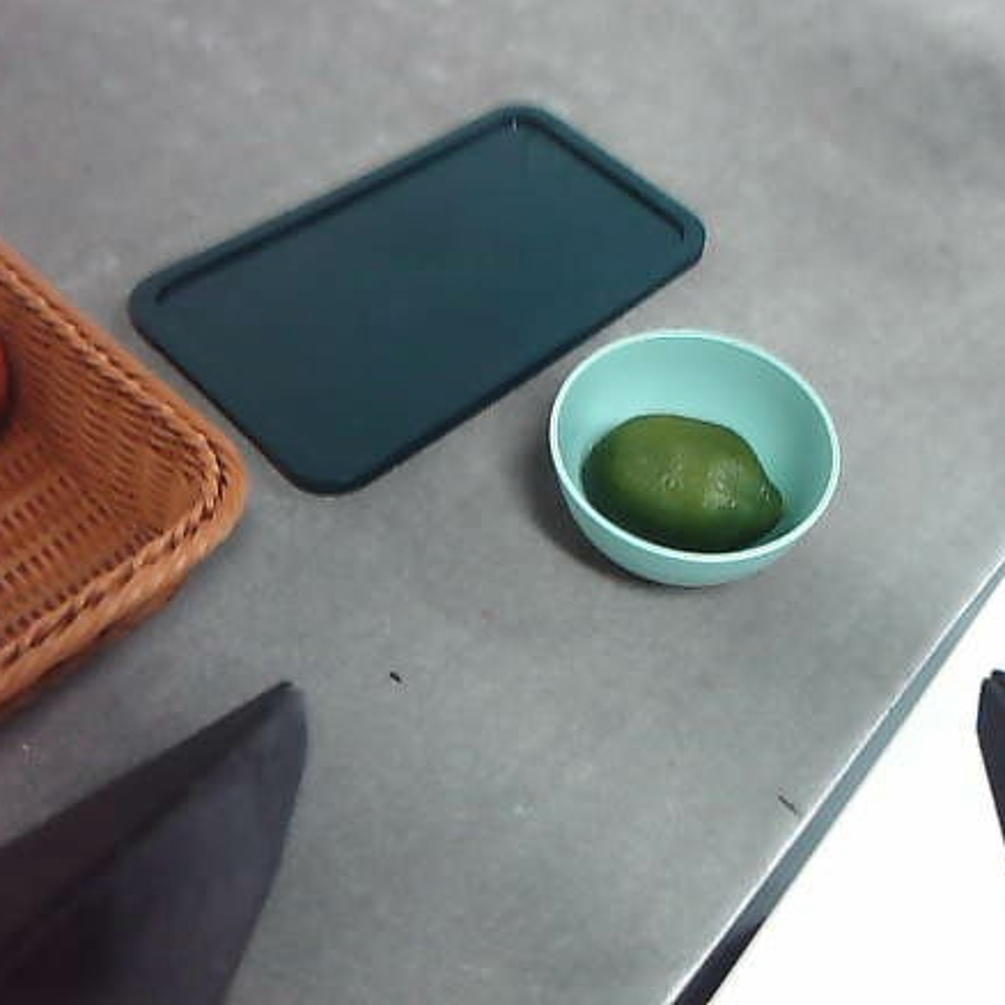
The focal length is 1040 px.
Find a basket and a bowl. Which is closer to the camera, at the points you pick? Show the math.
Basket: pixel (40, 544), depth ≈ 41.7 cm
Bowl: pixel (707, 375), depth ≈ 47.4 cm
Depths: 41.7 < 47.4
Closer: basket
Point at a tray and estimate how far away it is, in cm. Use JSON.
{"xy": [382, 310], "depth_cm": 52.3}
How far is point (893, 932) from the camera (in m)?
0.373
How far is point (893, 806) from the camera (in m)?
0.401
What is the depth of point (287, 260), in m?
0.537
